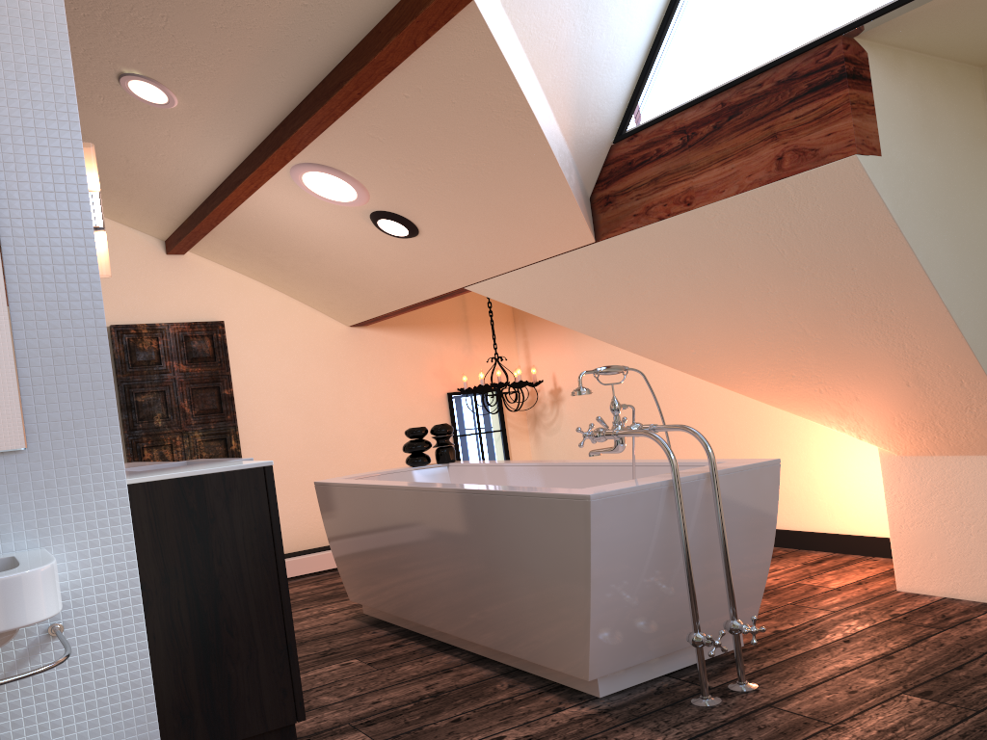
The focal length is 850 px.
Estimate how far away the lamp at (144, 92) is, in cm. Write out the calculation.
Opposite edges: (120, 76), (177, 103)
True size ~ 24.6 cm
Size in the image = sqrt((177 - 120)**2 + (103 - 76)**2) = 63 px
Depth = focal length * true size / size in the image = 850 * 24.6 / 63 = 331.9 cm
